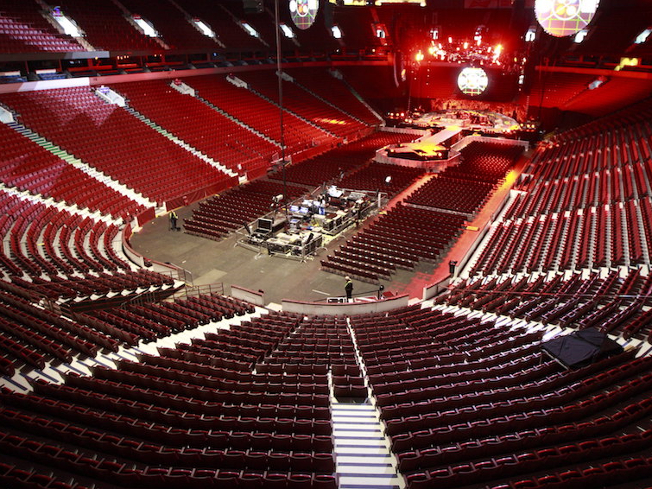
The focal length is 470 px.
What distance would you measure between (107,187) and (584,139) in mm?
28081

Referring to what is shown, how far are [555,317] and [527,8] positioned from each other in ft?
117

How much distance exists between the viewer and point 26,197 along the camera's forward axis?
65.4ft

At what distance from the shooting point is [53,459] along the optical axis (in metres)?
6.80

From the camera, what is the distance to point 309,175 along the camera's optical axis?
90.8 feet

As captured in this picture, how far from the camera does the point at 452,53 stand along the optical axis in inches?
1652

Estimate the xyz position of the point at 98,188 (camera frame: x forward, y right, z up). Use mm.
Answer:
(21880, -10203, 2602)

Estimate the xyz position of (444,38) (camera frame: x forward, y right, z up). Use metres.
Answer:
(42.74, 11.38, 19.76)

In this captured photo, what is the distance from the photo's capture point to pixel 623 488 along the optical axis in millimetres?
6175

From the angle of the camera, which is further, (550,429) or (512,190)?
(512,190)

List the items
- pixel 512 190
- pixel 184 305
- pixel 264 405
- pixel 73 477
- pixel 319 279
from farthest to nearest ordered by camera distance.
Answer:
pixel 512 190
pixel 319 279
pixel 184 305
pixel 264 405
pixel 73 477

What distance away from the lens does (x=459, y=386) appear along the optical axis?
9189 millimetres

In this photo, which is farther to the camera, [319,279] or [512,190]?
[512,190]

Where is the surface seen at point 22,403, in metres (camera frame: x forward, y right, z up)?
(8.34, -4.95, -2.58)

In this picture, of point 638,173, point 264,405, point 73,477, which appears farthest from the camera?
point 638,173

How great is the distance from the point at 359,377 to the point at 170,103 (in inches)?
1028

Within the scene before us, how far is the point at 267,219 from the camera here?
19984mm

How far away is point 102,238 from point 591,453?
1800cm

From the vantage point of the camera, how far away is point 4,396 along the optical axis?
848 centimetres

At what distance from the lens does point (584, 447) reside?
684cm

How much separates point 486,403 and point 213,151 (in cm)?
2330

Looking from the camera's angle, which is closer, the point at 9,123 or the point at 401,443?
the point at 401,443

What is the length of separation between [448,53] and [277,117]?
19.2 m
